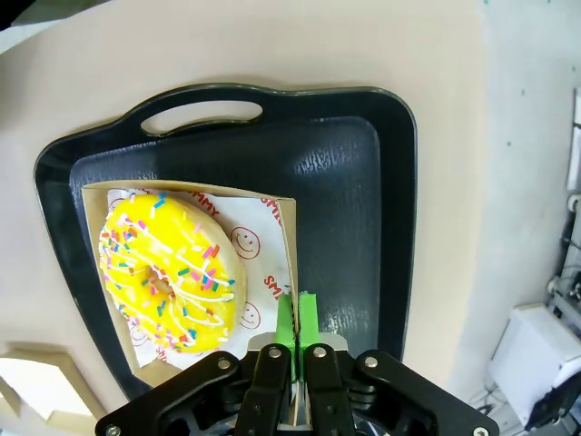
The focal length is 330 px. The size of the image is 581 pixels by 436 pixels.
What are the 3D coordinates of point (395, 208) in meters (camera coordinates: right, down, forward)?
(0.079, -0.013, 0.241)

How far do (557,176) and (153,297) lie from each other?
1.73 metres

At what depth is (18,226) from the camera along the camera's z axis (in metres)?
0.24

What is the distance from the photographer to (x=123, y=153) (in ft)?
0.73

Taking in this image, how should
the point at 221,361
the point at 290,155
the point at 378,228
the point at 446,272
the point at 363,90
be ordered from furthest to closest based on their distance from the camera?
the point at 446,272 > the point at 378,228 > the point at 290,155 > the point at 363,90 > the point at 221,361

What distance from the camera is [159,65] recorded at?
206 mm

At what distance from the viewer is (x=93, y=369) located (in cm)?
31.0

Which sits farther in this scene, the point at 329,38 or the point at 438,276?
the point at 438,276

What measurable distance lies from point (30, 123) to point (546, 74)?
1.61 meters

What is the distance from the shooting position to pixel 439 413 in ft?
0.23

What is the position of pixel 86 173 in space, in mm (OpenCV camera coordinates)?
(-164, -41, 226)

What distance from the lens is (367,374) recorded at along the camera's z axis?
3.61 inches

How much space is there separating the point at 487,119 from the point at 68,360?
49.5 centimetres

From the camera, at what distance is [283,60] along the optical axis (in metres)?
0.21

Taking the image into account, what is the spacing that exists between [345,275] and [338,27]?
0.20m

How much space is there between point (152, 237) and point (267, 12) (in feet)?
0.56

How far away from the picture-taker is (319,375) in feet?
0.29

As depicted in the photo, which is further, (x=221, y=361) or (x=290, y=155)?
(x=290, y=155)

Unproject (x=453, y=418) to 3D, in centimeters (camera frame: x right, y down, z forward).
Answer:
(4.2, 5.0, 6.9)

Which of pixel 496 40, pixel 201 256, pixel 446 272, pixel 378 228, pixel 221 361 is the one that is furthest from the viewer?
pixel 496 40

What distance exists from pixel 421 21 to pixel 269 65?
0.12m

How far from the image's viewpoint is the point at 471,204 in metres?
0.26
